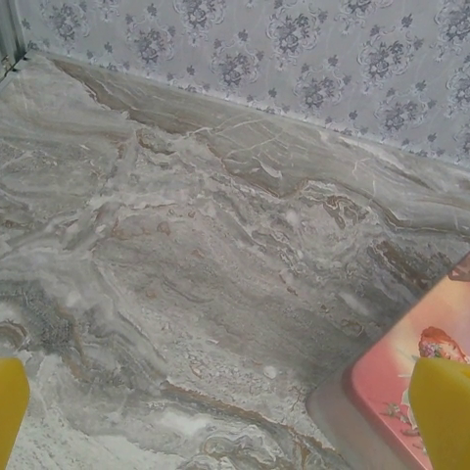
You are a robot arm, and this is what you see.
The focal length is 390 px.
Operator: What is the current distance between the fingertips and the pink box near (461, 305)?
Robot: 270 millimetres.
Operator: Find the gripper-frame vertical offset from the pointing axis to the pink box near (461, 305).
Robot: 99 millimetres down.
